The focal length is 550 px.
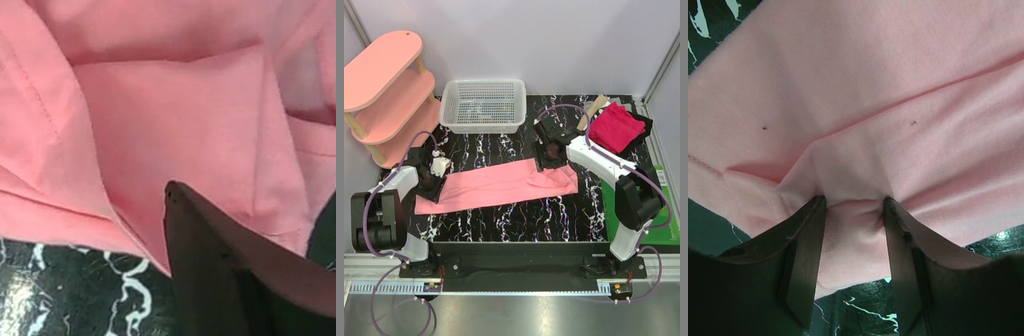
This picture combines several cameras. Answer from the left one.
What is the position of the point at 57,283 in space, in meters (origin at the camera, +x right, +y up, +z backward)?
(-0.056, -0.059, -0.277)

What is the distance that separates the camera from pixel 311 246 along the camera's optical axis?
283 mm

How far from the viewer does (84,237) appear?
23.0 centimetres

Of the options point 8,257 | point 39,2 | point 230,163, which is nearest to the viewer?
point 39,2

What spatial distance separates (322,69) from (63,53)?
10.7 cm

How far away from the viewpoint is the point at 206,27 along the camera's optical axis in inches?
8.35

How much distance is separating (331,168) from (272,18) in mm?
72

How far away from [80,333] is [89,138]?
0.134m

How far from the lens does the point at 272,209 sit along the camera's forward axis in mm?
233

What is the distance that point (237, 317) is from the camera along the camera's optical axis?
3.38 inches

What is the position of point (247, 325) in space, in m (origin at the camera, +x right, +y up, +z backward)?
(0.011, -0.022, -0.082)

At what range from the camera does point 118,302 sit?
0.943 feet

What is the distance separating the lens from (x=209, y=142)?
0.219 m

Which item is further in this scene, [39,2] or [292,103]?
[292,103]

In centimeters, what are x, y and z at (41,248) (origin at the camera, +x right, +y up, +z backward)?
(-6.2, -4.0, -26.5)

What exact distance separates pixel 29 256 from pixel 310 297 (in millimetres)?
211

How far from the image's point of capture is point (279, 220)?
0.773 feet

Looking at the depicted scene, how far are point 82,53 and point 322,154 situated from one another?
4.30 inches

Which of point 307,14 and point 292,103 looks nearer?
point 307,14

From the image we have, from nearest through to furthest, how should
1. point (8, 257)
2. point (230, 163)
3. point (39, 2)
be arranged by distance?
point (39, 2), point (230, 163), point (8, 257)

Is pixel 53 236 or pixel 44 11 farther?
pixel 53 236

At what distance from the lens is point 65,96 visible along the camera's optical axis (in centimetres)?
20.9
